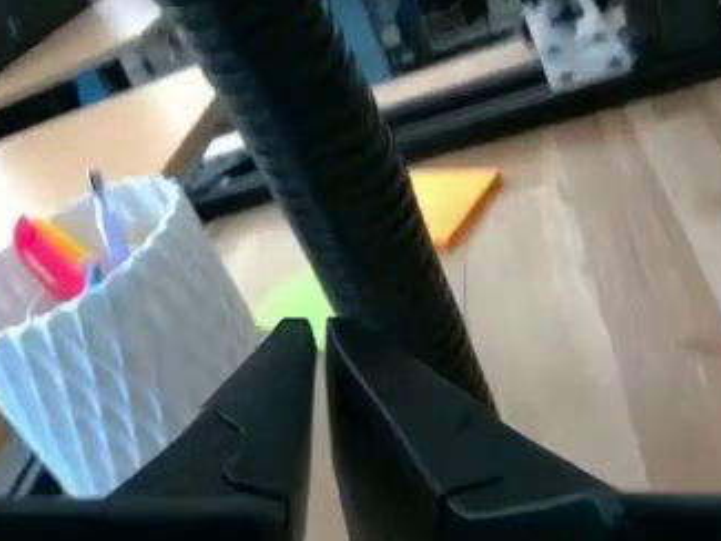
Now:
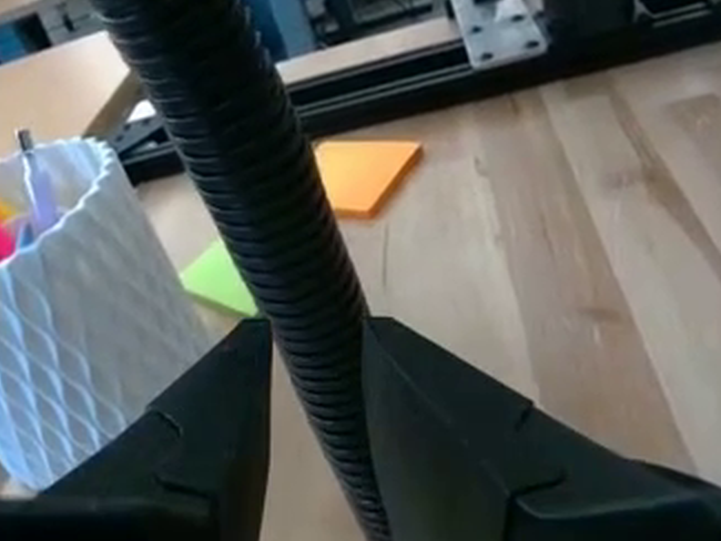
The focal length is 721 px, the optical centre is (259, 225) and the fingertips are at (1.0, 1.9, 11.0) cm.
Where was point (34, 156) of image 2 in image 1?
[105, 195]
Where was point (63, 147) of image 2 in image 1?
[132, 185]
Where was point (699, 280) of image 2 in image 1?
out of view
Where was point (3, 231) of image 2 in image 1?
[76, 270]
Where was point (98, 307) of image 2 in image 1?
[168, 345]
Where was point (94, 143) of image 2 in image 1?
[163, 180]
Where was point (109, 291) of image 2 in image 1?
[179, 329]
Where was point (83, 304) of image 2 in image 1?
[152, 342]
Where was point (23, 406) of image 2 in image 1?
[96, 447]
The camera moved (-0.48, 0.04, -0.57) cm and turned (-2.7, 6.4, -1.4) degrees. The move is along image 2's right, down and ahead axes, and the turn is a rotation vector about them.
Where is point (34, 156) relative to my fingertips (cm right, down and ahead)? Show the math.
Match in image 1: (105, 195)
Lens distortion: small
Without the rotation = (105, 195) rotated by (2.7, -6.4, 1.4) degrees = (19, 154)
Shift in x = 19 - 34 = -15 px
Pixels from centre = 19 - 259 = -240 px
Depth = (focal length * move right - pixels from centre * move ahead) / shift = (721 * (-0.48) - (-240) * (-0.57)) / (-15) = (-346.08 - 136.8) / (-15) = -482.88 / (-15) = 32.2 cm
Right of the camera = (x - centre x) * depth / focal length = (34 - 259) * 32.2 / 721 = -10.0 cm
Down from the camera = (y - centre y) * depth / focal length = (156 - 225) * 32.2 / 721 = -3.1 cm
From the fingertips = (right, down, depth) - fingertips = (-10.0, -3.1, 32.2) - (1.0, 1.9, 11.0) = (-11.0, -5.0, 21.2) cm
Between the fingers? no
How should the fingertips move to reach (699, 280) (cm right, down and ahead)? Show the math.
Match in image 1: out of view, so can't triangulate
Depth by eye ~ 30.2 cm
Right of the camera ~ 18.6 cm
Down from the camera ~ 2.3 cm
From the fingertips = (right, down, depth) - fingertips = (18.6, 2.3, 30.2) - (1.0, 1.9, 11.0) = (17.6, 0.4, 19.2) cm
Between the fingers? no
